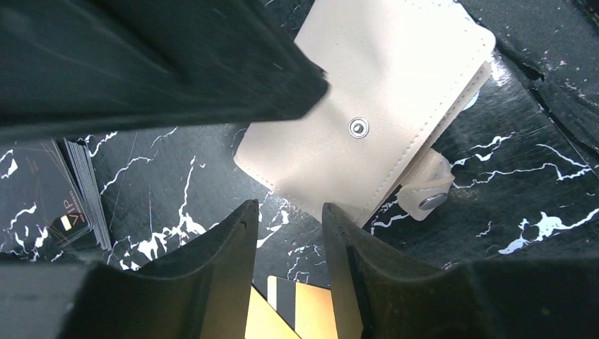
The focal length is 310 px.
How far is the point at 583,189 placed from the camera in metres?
0.119

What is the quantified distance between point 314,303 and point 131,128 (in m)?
0.148

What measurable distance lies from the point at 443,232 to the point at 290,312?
3.98 inches

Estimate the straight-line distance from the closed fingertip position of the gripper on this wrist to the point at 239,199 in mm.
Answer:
47

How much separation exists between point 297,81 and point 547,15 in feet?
0.374

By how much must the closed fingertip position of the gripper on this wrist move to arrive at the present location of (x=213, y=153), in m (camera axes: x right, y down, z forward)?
(-0.047, -0.029, 0.038)

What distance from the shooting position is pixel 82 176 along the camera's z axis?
0.230 m

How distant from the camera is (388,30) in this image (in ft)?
0.382

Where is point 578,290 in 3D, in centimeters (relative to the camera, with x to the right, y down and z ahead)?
(2.9, 1.2, 3.1)

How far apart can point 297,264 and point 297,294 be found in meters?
0.019

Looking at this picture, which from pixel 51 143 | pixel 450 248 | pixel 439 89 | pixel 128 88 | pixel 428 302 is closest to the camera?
pixel 428 302

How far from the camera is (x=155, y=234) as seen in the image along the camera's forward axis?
22.0 centimetres

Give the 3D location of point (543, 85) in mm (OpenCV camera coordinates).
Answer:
(103, -36, 125)

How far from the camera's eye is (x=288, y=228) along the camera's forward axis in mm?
175

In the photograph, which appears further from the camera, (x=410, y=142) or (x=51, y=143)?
(x=51, y=143)

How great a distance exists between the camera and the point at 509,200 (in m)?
0.129

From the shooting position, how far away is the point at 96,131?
6.3cm

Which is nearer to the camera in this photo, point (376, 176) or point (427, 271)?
point (427, 271)

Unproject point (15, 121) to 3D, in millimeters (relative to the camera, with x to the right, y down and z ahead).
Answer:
(-52, -10, 57)

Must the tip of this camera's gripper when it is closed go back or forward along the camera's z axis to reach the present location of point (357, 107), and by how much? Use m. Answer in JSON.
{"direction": "back", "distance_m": 0.021}

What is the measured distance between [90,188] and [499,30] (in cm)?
27.4

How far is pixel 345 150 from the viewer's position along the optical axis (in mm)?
136

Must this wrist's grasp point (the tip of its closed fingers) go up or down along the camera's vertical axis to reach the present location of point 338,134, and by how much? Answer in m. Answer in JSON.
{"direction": "up", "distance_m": 0.034}

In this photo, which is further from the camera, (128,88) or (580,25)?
(580,25)

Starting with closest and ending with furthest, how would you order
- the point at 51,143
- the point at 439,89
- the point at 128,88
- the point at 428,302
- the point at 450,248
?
the point at 428,302 < the point at 128,88 < the point at 439,89 < the point at 450,248 < the point at 51,143

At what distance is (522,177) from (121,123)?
147mm

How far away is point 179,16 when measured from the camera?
0.198 ft
